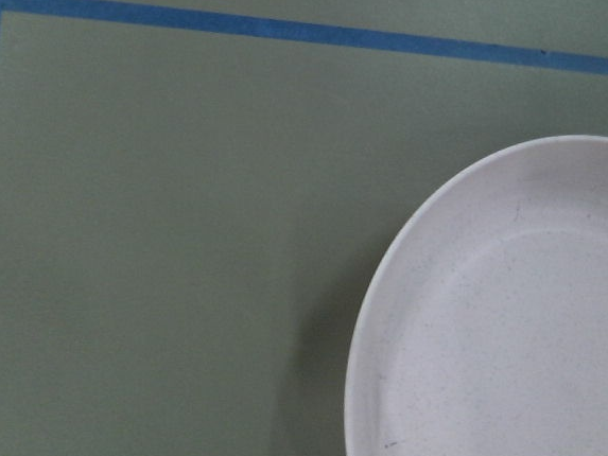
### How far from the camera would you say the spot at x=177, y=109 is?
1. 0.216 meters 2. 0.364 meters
1

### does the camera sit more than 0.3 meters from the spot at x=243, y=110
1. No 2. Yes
1

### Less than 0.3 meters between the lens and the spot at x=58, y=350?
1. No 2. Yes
2

